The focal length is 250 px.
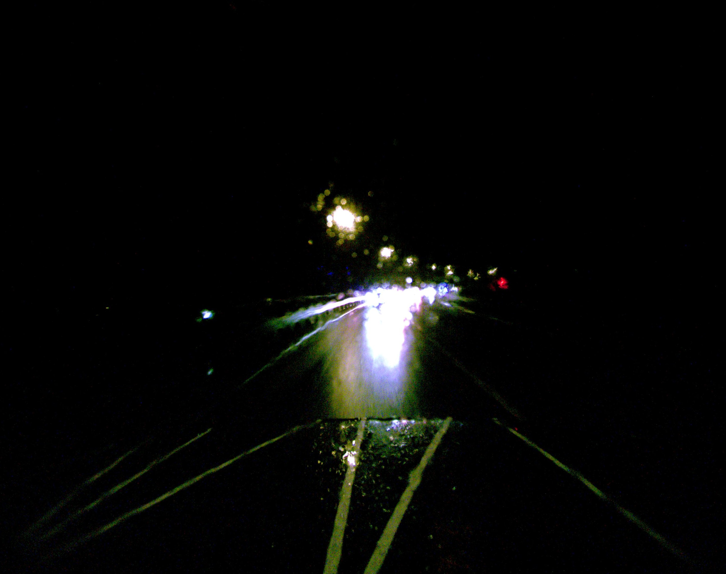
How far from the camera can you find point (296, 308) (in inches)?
678

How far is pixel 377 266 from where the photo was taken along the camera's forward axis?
51728 mm

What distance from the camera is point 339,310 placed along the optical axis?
18.0m

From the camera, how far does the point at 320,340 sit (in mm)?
8207

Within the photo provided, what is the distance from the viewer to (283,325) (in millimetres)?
7608

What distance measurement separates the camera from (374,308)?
21.3 meters

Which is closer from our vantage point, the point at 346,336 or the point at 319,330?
the point at 346,336

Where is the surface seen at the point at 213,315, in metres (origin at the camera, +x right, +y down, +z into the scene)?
(-4.67, 0.79, 7.87)

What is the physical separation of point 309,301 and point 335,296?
7.72 meters

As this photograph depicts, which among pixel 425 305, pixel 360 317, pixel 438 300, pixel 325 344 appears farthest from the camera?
pixel 438 300

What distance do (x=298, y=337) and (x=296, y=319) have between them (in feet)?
2.15

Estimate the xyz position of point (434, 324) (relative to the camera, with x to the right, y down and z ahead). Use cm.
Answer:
(307, 152, 1120)

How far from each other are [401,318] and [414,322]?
5.13 feet

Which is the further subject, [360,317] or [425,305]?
[425,305]

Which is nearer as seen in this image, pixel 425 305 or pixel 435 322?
pixel 435 322

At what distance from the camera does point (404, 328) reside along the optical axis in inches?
396

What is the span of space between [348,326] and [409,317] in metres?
3.91

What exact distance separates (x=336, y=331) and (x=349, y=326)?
5.24ft

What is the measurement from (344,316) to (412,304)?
1037cm

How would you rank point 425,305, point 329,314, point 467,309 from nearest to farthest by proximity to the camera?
point 329,314 < point 467,309 < point 425,305

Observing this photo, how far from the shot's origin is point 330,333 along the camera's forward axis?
31.0ft

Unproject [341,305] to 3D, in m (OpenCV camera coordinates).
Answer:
(-1.55, 1.04, 17.49)

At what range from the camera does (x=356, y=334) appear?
9266mm
